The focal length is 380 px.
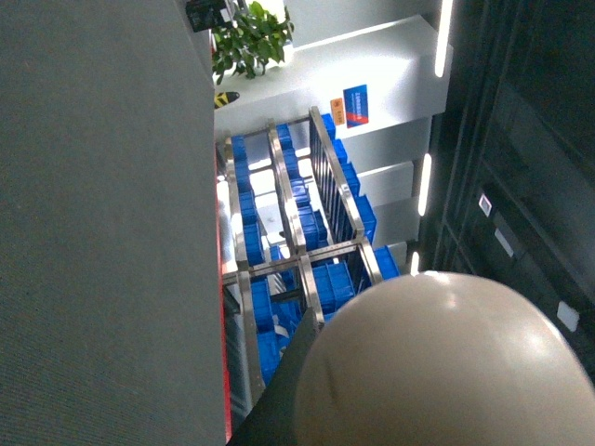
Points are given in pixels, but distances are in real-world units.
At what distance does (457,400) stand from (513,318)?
0.082 ft

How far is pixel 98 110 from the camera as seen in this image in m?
0.462

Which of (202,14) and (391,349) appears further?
(202,14)

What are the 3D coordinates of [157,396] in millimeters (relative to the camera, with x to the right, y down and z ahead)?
(-172, 201, 420)

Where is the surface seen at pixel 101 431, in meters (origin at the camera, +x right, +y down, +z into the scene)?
(-0.177, 0.181, 0.313)

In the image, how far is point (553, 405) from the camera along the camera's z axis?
0.246ft

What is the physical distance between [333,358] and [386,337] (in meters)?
0.016

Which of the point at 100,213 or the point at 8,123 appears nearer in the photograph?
the point at 8,123

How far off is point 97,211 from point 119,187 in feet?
0.247

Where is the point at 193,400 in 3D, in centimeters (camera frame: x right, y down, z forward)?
(-15.8, 24.9, 51.1)

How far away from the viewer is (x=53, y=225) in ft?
1.063

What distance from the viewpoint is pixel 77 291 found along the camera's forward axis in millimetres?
331

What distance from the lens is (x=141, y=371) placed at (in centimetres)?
40.1

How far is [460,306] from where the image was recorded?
0.090 m

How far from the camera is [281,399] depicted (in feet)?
0.332

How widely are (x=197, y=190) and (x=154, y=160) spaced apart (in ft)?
0.686

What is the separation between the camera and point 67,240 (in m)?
0.337

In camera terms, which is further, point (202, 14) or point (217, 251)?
point (202, 14)

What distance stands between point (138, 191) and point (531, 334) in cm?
52.3

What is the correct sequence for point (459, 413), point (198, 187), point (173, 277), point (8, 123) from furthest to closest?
point (198, 187) → point (173, 277) → point (8, 123) → point (459, 413)

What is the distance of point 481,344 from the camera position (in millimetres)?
83

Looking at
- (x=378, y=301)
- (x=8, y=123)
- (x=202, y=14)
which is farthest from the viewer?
(x=202, y=14)

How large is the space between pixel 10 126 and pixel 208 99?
97.8 cm
